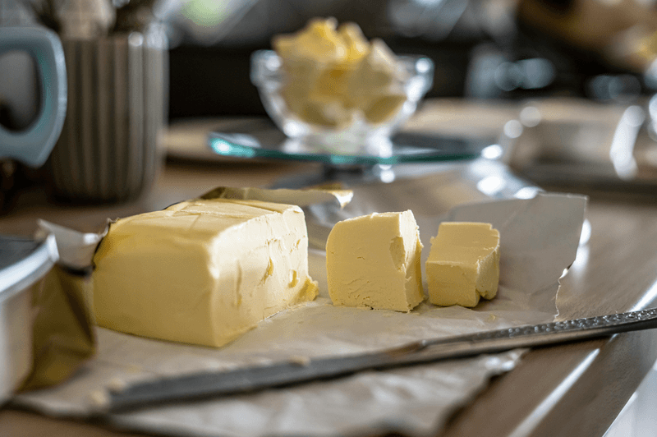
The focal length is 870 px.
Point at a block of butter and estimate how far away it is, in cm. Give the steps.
Location: (201, 269)
Opposite edges: (94, 289), (306, 251)
Apparent size = √((306 - 94)² + (289 - 251)²) = 215 px
Physical size ≈ 8.8 cm
Distance = focal length × physical size / apparent size = 870 × 8.8 / 215 = 35.6 cm
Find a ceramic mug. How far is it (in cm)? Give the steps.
Location: (110, 118)
Opposite edges: (92, 202), (130, 33)
Apparent size = √((130 - 92)² + (202 - 33)²) = 173 px
Physical size ≈ 9.9 cm
Distance = focal length × physical size / apparent size = 870 × 9.9 / 173 = 49.8 cm
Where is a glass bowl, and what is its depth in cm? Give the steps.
Location: (339, 99)
Opposite edges: (260, 98), (418, 101)
Apparent size = √((418 - 260)² + (101 - 98)²) = 158 px
Physical size ≈ 9.8 cm
Distance = focal length × physical size / apparent size = 870 × 9.8 / 158 = 54.0 cm
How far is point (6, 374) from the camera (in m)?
0.32
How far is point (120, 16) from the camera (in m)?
0.50
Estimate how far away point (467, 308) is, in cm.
38.3
